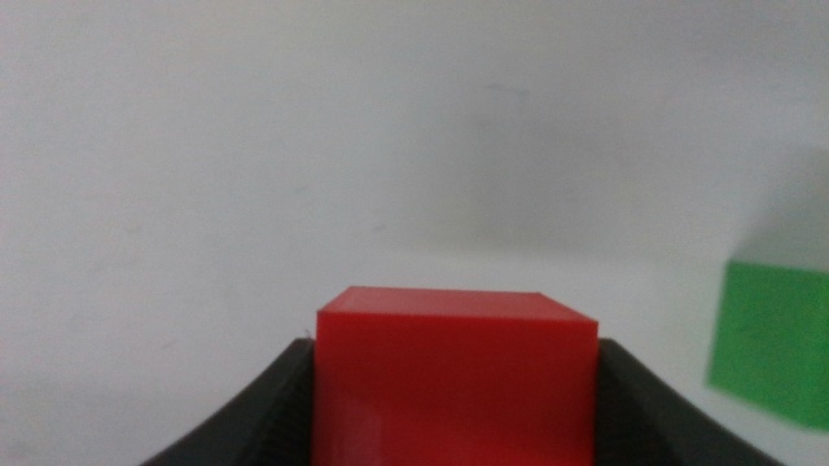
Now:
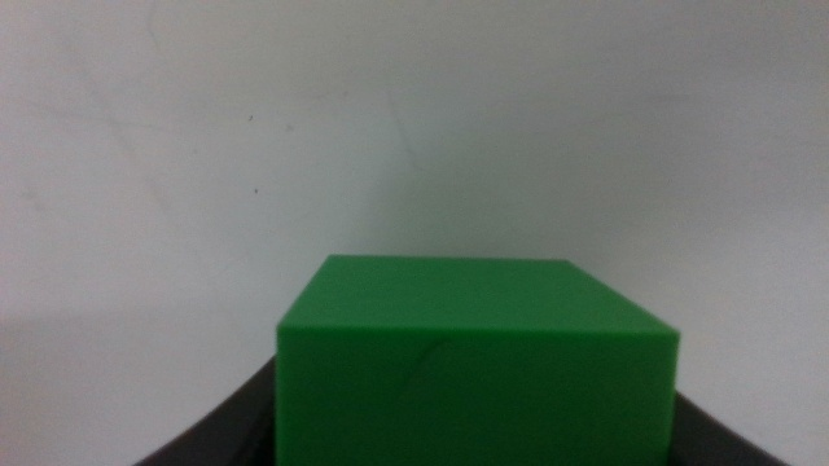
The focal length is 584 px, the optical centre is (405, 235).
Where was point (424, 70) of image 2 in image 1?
[775, 172]
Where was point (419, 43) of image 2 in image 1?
[775, 158]
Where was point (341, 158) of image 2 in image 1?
[725, 211]
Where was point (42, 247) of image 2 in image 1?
[559, 228]
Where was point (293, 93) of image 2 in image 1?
[708, 171]
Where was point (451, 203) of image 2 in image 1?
[775, 248]
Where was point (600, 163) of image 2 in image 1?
out of view
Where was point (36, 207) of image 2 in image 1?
[562, 205]
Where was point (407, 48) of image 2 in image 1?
[769, 159]
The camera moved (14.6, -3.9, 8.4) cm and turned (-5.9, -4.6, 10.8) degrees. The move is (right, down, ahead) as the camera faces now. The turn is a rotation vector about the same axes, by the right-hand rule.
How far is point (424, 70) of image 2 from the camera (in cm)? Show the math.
Same point in image 1: (775, 172)
Lens distortion: small
Without the rotation = (775, 172) rotated by (5.9, 4.6, -10.8) degrees = (828, 26)
Shift in x = 828 - 424 = 404 px
Pixels from centre = 828 - 405 = 423 px
Depth = (focal length * move right - pixels from centre * move ahead) / shift = (584 * 14.6 - 423 * 8.4) / 404 = (8526.4 - 3553.2) / 404 = 4973.2 / 404 = 12.3 cm
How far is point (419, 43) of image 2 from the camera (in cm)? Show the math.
Same point in image 1: (775, 158)
Lens distortion: small
Without the rotation = (775, 158) rotated by (5.9, 4.6, -10.8) degrees = (826, 11)
Shift in x = 826 - 419 = 407 px
Pixels from centre = 826 - 405 = 421 px
Depth = (focal length * move right - pixels from centre * move ahead) / shift = (584 * 14.6 - 421 * 8.4) / 407 = (8526.4 - 3536.4) / 407 = 4990 / 407 = 12.3 cm
